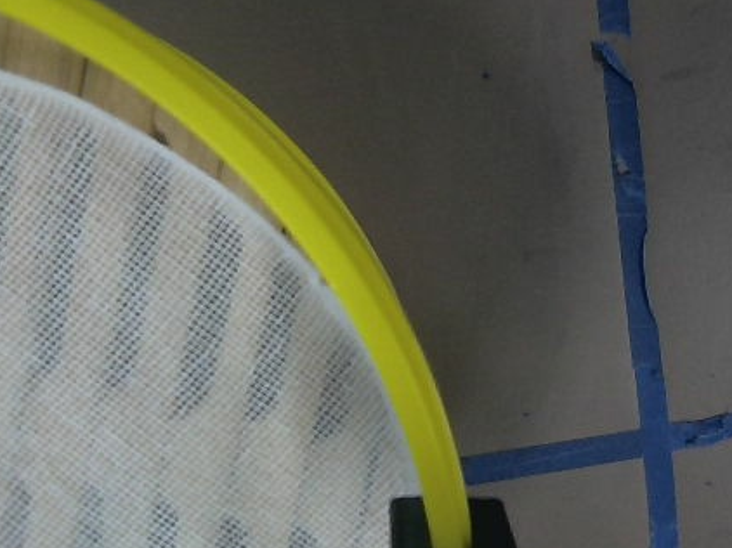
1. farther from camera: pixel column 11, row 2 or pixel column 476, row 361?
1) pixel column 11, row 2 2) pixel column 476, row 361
2
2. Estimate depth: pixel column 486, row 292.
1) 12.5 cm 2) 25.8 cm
2
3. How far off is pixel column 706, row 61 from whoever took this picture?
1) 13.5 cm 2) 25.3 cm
2
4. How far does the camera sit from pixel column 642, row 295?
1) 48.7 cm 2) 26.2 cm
2
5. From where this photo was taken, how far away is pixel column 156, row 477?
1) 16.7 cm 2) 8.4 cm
1
